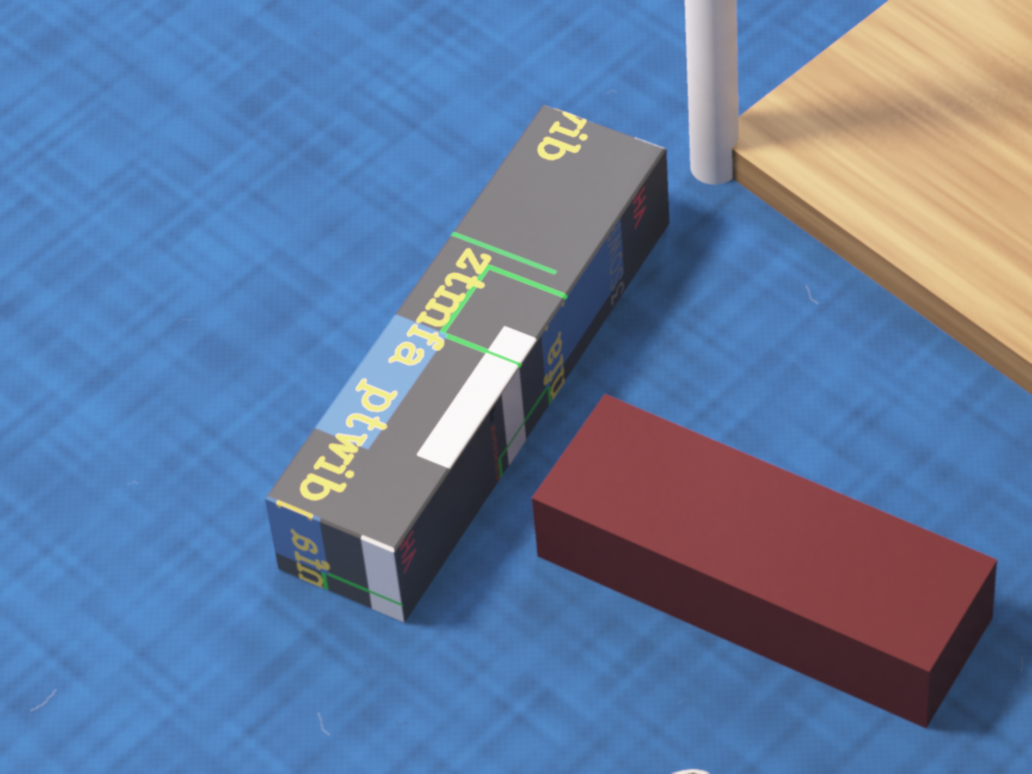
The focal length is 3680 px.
- What's the camera's distance to the block near (765, 559)?
- 108.5 cm
- What's the distance from my viewpoint to the box near (469, 363)?
- 112.7 cm
- Find the distance between point (567, 678) and the camera.
- 110.0 cm
- What is the distance between the camera and point (770, 573)?
- 108.2 cm
- What's the range from the camera to point (727, 171)?
- 121.3 cm
- What's the distance to point (563, 373) from the camera position?
- 116.5 cm
- What's the camera depth reading for point (939, 632)?
- 106.6 cm
- How far would I have to move to get from point (617, 410) to the box near (469, 363) in a straight line?
- 4.7 cm
